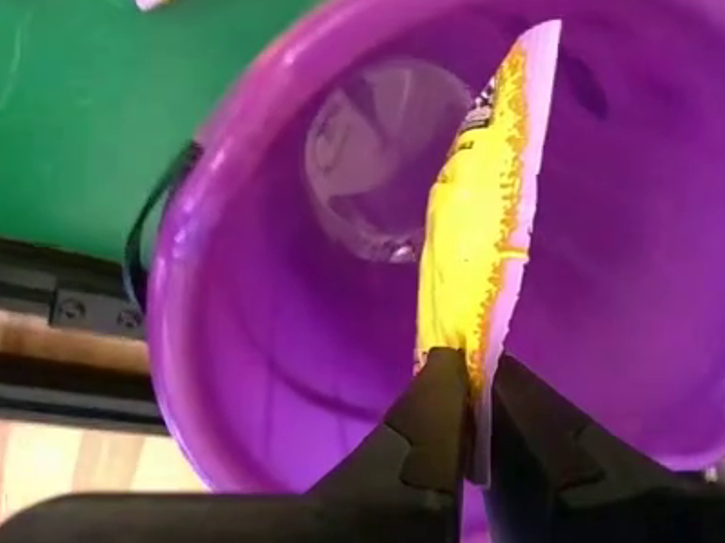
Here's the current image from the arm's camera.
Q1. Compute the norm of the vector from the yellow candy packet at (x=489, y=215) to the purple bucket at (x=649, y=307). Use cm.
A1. About 11.2 cm.

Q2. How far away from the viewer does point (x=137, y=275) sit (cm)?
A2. About 24.6 cm.

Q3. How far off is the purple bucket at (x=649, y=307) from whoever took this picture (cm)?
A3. About 18.3 cm.

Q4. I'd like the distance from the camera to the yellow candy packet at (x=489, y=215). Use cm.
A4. About 9.9 cm.

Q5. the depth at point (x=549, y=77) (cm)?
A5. About 9.4 cm.

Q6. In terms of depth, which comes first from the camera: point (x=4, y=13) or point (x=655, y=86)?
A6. Point (x=655, y=86).

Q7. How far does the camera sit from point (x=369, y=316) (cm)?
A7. About 23.5 cm.

